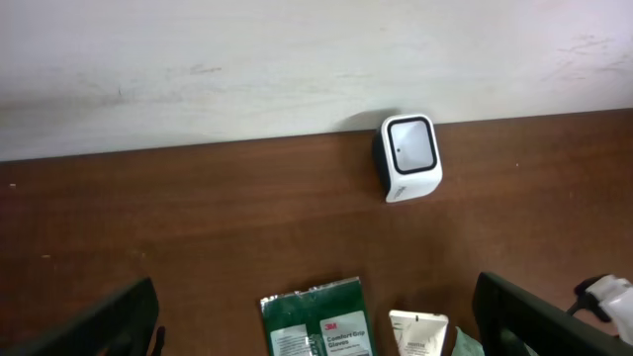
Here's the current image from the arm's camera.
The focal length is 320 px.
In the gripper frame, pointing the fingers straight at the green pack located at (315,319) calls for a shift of 3 mm to the left and 292 mm down.
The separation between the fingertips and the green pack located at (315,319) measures 377 mm.
